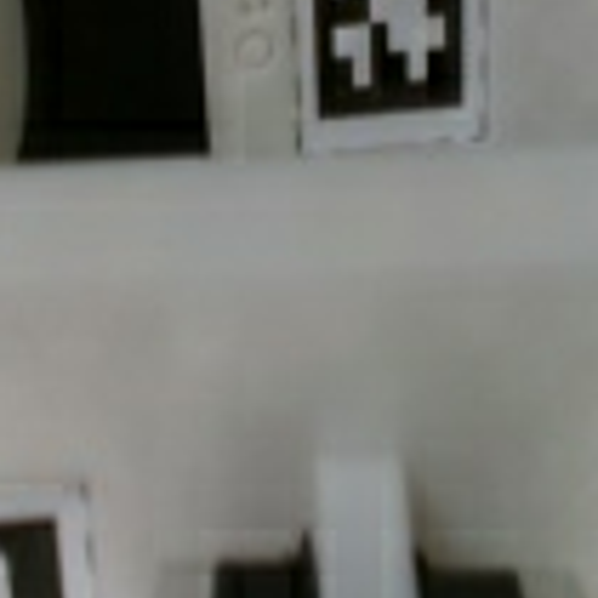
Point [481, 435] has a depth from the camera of 75 millimetres.
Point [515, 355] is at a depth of 73 millimetres.
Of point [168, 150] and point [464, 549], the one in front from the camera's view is point [464, 549].
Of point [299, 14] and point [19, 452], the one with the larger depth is point [299, 14].
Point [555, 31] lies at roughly 118 millimetres from the camera.
